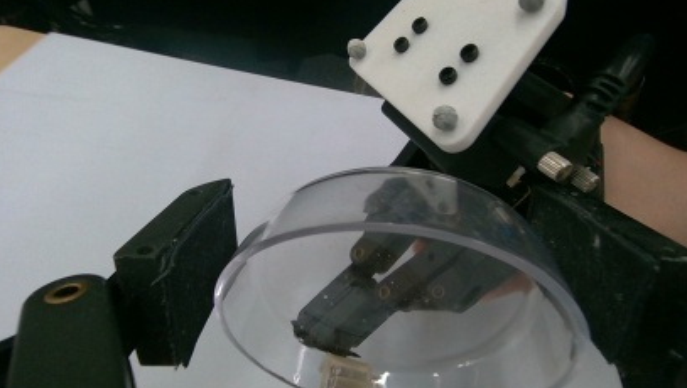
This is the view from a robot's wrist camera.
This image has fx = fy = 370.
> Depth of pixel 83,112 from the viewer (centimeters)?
It's roughly 29.7 cm from the lens.
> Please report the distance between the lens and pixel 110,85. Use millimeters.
318 mm from the camera.
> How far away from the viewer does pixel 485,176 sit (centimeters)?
Around 11.6 cm.
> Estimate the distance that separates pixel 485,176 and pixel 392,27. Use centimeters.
It comes to 5.3 cm.
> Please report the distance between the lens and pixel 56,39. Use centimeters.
Depth: 34.4 cm.
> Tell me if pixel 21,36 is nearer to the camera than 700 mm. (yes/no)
Yes.
